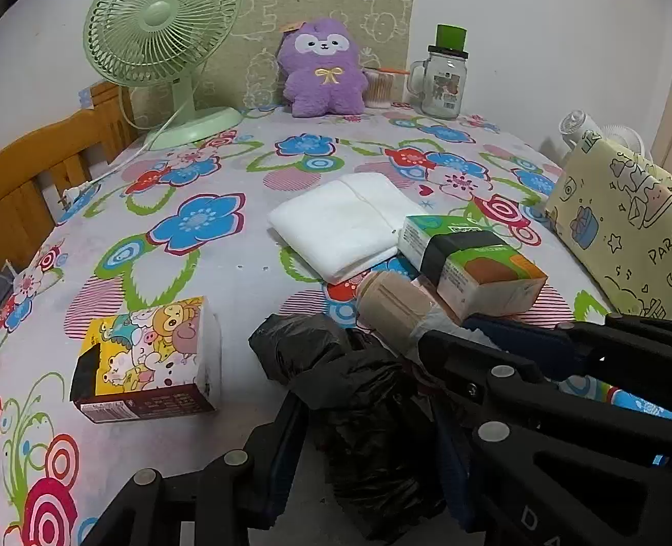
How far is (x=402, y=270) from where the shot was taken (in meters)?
0.186

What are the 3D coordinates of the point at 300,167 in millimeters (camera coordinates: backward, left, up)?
(-305, 37, 107)

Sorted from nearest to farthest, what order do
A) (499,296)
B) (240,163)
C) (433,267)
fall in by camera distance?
(499,296) < (433,267) < (240,163)

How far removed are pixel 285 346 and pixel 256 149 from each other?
31.1 centimetres

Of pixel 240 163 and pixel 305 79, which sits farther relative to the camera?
pixel 305 79

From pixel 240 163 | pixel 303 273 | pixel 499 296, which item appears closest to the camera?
pixel 499 296

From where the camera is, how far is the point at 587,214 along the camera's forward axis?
0.609 feet

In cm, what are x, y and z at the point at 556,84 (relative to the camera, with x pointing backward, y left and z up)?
(-58.5, -56.5, 54.4)

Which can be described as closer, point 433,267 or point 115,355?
point 115,355

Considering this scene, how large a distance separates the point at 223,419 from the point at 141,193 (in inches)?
11.02

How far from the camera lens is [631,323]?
8.2 centimetres

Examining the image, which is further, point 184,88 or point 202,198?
point 184,88

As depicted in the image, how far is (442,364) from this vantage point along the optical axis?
10.3 centimetres

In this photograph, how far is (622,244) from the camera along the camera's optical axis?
15.2cm

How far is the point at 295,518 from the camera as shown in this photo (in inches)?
3.47

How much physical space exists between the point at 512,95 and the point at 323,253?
766mm

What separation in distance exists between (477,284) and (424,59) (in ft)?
2.102

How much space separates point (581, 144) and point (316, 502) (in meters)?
0.289

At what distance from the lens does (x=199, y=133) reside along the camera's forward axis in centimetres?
41.6

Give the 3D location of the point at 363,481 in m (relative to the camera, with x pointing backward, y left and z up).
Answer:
(-0.080, -0.007, -0.062)

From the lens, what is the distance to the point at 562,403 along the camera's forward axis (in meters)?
0.055

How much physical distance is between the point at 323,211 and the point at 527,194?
0.234 m

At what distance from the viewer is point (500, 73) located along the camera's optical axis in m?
0.574
